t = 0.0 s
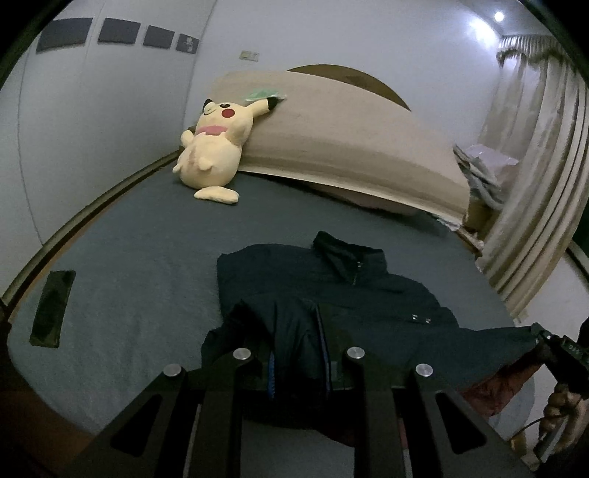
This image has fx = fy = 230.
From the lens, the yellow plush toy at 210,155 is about 19.8 inches away.
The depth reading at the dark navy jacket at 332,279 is 15.7 inches.
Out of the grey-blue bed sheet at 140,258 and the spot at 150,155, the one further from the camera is the spot at 150,155.
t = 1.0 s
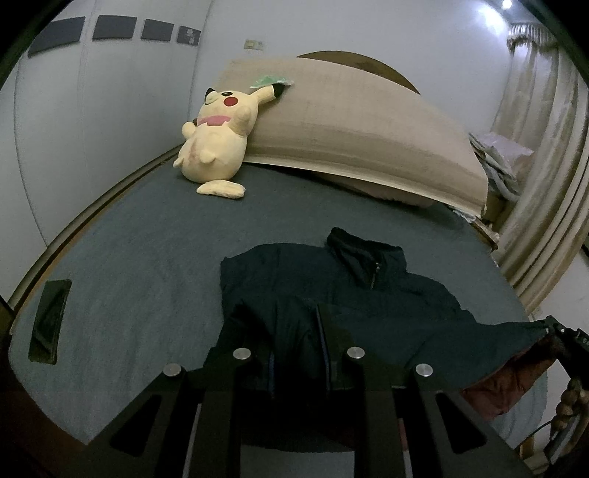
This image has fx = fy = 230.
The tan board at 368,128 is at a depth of 23.0 inches.
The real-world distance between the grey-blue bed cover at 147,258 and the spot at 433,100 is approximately 80.9 inches.
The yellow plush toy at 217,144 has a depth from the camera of 18.2 inches.
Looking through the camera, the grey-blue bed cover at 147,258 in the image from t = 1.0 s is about 12.9 inches away.
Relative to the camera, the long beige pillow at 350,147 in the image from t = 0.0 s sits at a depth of 25.9 inches.
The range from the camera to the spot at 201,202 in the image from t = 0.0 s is 21.0 inches.
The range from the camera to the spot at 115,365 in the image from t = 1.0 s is 7.4 inches.
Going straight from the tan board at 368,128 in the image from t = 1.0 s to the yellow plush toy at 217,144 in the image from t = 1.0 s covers 17.4 inches.
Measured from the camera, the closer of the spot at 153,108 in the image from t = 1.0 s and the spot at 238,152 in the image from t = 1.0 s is the spot at 238,152 in the image from t = 1.0 s.
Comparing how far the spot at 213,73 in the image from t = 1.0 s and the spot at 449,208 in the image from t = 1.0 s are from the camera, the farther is the spot at 213,73 in the image from t = 1.0 s.
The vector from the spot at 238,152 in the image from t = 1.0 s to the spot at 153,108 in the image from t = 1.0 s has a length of 45.0 inches.
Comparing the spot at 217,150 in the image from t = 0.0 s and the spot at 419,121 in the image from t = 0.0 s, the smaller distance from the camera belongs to the spot at 217,150 in the image from t = 0.0 s.
